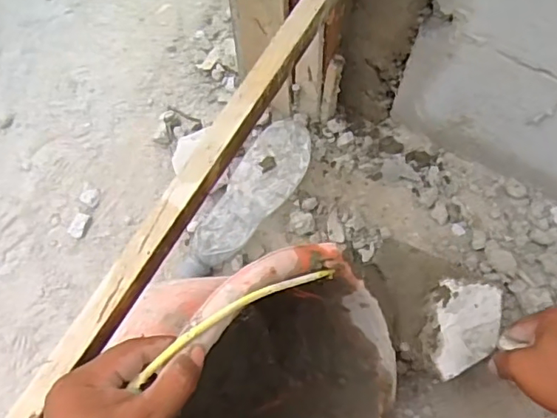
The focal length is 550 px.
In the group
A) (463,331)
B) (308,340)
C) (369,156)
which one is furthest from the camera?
(369,156)

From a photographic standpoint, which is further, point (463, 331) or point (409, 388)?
point (409, 388)

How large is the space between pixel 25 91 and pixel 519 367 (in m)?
0.74

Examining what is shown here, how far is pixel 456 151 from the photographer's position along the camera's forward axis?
732 millimetres

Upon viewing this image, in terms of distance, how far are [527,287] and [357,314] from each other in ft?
0.85

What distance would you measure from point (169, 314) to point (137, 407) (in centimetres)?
14.0

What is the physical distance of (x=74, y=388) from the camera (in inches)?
12.23

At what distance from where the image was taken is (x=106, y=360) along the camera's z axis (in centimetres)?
32.3

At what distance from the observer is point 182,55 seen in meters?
0.82

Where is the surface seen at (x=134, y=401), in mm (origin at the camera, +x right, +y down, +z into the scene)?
(-83, 111, 314)

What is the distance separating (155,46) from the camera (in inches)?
32.42

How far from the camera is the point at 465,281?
551 millimetres

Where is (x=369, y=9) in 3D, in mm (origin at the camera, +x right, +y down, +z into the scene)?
(98, -214, 586)

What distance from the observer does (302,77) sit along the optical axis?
2.214 feet

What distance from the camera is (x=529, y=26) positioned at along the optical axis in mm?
504

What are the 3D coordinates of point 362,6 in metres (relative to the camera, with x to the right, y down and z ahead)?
(0.090, -0.218, 0.587)

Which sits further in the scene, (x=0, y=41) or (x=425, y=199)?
(x=0, y=41)

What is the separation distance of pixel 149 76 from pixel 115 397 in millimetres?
587

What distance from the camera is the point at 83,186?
2.425ft

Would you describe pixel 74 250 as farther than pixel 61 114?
No

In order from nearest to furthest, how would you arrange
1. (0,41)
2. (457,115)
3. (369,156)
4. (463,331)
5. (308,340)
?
(463,331) < (308,340) < (457,115) < (369,156) < (0,41)

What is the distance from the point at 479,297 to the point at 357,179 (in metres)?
0.26

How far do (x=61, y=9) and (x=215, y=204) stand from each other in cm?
42.2
